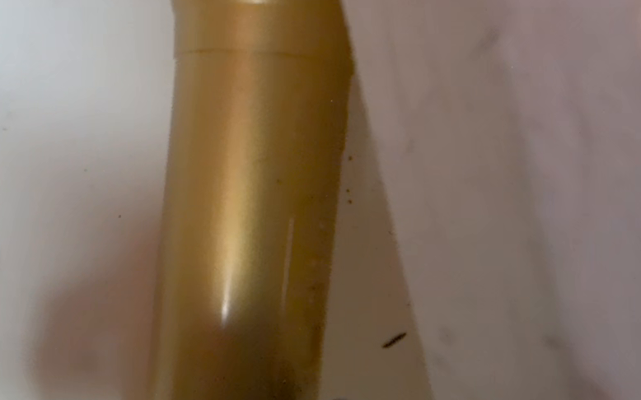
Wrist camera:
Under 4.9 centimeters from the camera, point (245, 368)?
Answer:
No.
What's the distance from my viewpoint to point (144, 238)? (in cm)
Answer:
11.9 centimeters.
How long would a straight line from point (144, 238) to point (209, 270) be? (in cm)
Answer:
2.9 centimeters.
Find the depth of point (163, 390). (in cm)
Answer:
10.3 centimeters.
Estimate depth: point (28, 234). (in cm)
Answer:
10.9 centimeters.
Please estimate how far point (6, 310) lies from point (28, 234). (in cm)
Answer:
1.7 centimeters.
